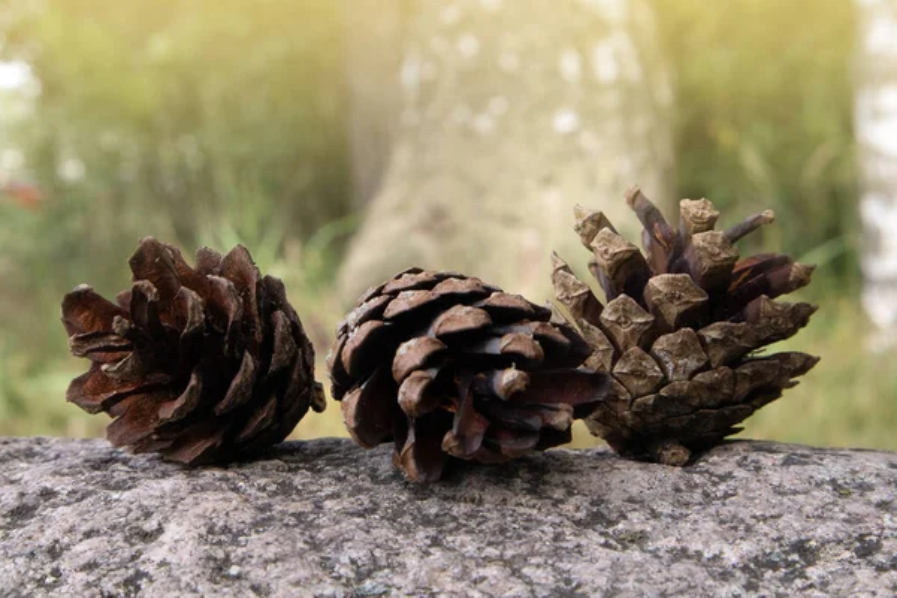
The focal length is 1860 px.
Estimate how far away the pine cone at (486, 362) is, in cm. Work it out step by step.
Endpoints: (328, 375), (606, 376)
Actual span ≈ 4.5 cm
Span in the image = √((606 − 328)² + (376 − 375)²) = 278 px
Distance = focal length × actual span ÷ span in the image = 1860 × 4.5 ÷ 278 = 30.1 cm
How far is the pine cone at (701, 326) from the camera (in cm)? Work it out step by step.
Endpoints: (685, 198), (683, 464)
Actual span ≈ 4.6 cm
Span in the image = √((685 − 683)² + (464 − 198)²) = 266 px
Distance = focal length × actual span ÷ span in the image = 1860 × 4.6 ÷ 266 = 32.2 cm
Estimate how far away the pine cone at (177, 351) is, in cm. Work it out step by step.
Endpoints: (67, 390), (324, 390)
Actual span ≈ 4.4 cm
Span in the image = 324 − 67 = 257 px
Distance = focal length × actual span ÷ span in the image = 1860 × 4.4 ÷ 257 = 31.8 cm
